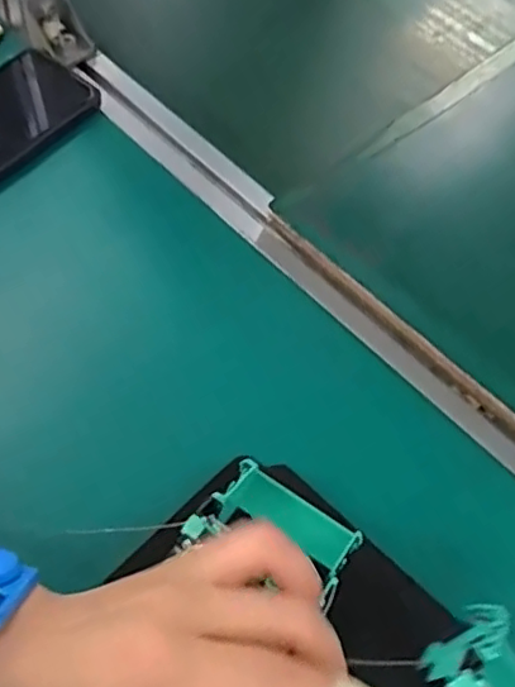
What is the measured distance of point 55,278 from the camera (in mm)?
538

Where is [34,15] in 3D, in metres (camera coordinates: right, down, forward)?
(-0.167, -0.240, 0.546)

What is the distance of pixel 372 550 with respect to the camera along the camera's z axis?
0.362 m

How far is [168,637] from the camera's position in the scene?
0.745 ft

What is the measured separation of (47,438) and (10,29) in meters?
0.317

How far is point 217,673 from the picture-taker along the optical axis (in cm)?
22.4

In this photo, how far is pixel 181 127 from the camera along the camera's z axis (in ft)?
1.844

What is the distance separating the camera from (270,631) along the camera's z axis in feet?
0.758

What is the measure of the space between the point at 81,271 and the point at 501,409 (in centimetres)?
31.4

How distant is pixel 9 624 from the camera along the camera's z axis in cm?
25.8

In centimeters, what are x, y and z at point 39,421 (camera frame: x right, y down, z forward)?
(-17.7, 6.5, 56.6)

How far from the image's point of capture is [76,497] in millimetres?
574

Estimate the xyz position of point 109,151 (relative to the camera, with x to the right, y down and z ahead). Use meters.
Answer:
(-0.107, -0.134, 0.518)

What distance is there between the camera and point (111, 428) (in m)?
0.573
